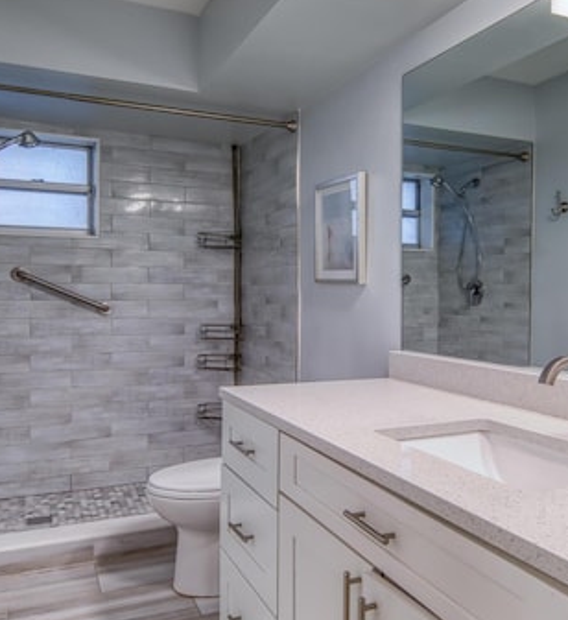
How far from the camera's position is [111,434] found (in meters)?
3.63

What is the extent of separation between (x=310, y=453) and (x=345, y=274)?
4.44ft

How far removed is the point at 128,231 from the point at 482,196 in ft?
7.67

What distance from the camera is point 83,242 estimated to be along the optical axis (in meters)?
3.63

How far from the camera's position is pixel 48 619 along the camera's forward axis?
85.4 inches

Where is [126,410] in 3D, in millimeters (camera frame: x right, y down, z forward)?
(-914, 601, 3682)

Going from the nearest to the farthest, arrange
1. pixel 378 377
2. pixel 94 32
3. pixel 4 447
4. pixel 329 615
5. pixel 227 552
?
pixel 329 615 → pixel 227 552 → pixel 378 377 → pixel 94 32 → pixel 4 447

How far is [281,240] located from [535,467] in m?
2.18

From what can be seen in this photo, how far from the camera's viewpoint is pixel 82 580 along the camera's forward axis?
8.06 feet

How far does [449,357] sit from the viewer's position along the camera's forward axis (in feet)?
6.48

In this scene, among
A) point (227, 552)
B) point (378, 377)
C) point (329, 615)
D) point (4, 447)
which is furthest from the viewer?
point (4, 447)

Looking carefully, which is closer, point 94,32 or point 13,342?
point 94,32

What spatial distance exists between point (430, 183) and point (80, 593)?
1979 millimetres

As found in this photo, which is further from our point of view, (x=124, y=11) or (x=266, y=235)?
(x=266, y=235)

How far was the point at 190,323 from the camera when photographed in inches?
152

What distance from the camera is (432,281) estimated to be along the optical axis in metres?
2.11

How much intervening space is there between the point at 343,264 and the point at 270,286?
0.92 metres

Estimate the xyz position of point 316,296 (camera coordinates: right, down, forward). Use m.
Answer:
(0.15, -0.05, 2.90)

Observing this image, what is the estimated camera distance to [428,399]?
1770 mm

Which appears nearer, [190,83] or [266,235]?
[190,83]

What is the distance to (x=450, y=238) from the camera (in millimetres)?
2039

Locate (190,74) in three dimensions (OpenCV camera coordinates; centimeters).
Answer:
(-41, -104, 295)

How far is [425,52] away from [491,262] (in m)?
0.77
